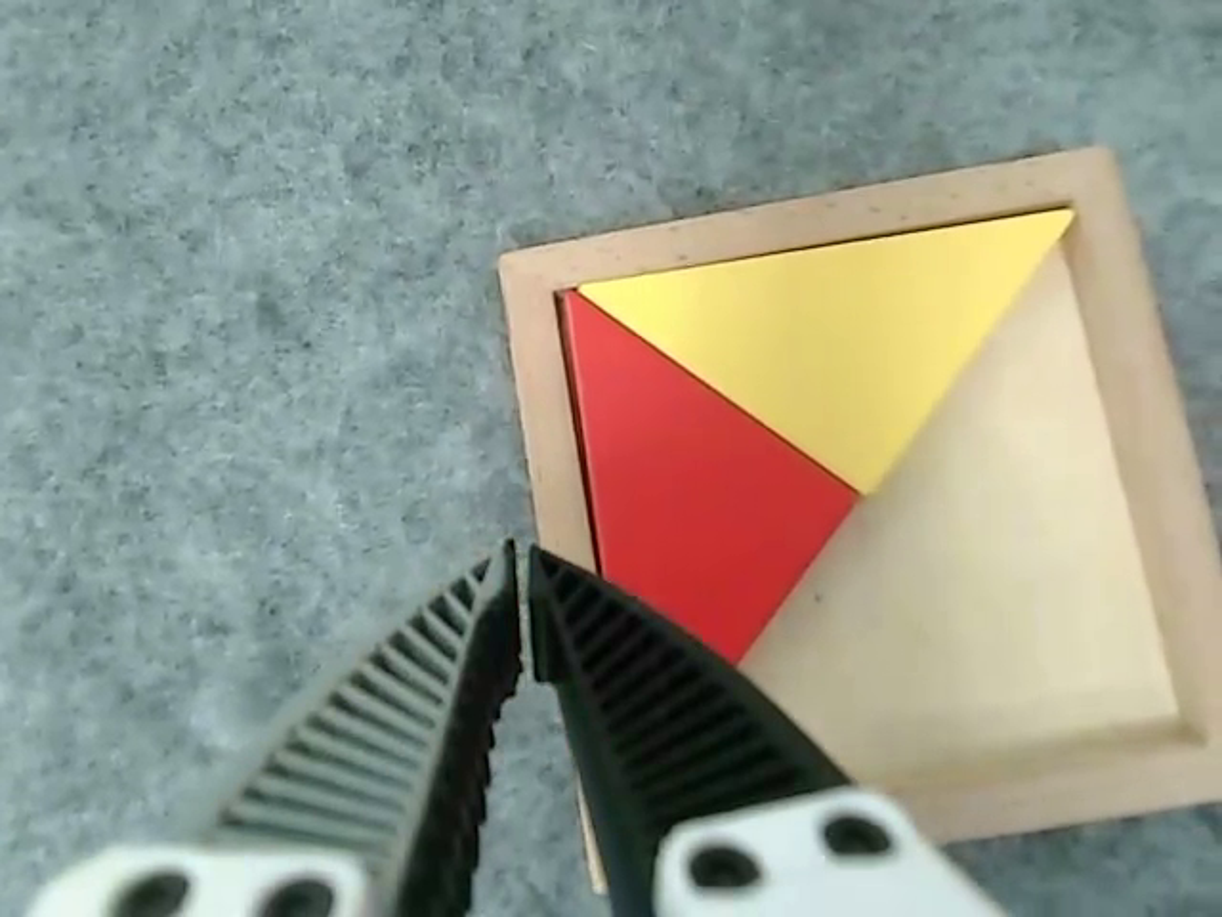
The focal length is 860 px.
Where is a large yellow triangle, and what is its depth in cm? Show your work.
Location: (839, 342)
Edges: (824, 247), (862, 491)
Size in pixels = sqrt((862 - 824)**2 + (491 - 247)**2) = 247 px
True size ~ 4.7 cm
Depth = focal length * true size / size in pixels = 860 * 4.7 / 247 = 16.4 cm
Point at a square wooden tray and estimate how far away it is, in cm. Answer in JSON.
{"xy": [1129, 438], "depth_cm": 16.4}
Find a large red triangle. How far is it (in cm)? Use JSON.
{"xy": [695, 486], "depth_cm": 16.1}
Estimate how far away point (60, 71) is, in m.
0.19
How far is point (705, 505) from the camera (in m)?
0.16
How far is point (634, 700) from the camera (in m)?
0.10
